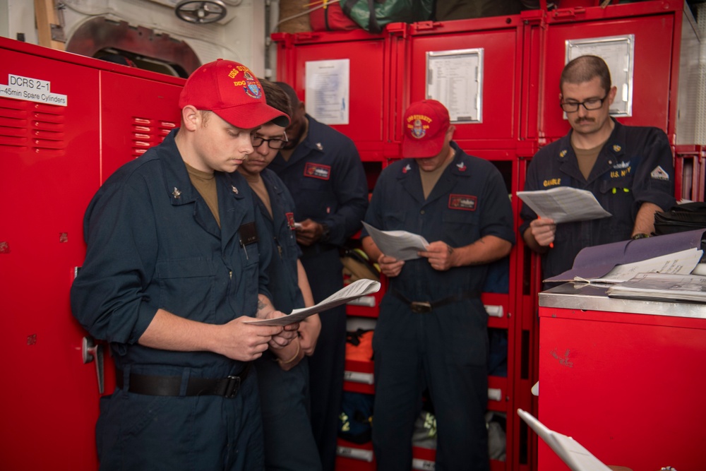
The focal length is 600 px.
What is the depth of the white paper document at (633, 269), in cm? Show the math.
Edges: (572, 281), (703, 252)
True size: about 37.9 cm
Apparent size = sqrt((703 - 572)^2 + (281 - 252)^2) = 134 px
Distance from the camera = focal length * true size / apparent size = 600 * 37.9 / 134 = 169.7 cm
